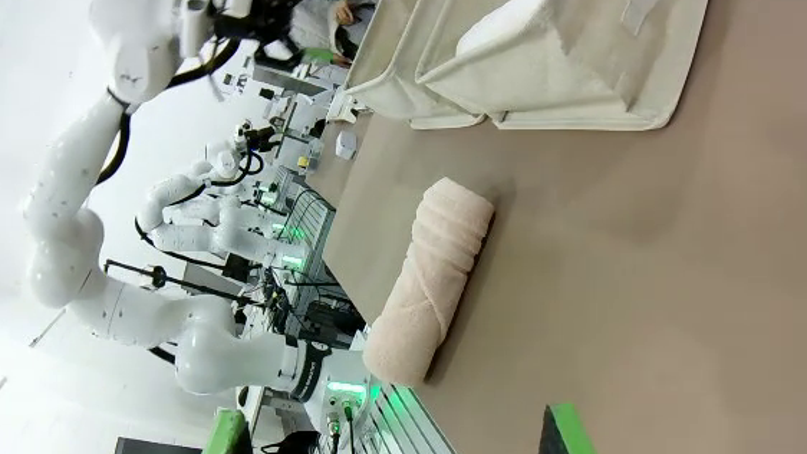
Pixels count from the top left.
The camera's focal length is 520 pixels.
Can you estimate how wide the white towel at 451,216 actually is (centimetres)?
Roughly 6.5cm.
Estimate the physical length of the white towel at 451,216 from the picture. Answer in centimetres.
Roughly 21.3cm.
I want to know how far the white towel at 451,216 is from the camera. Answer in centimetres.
Roughly 50.9cm.
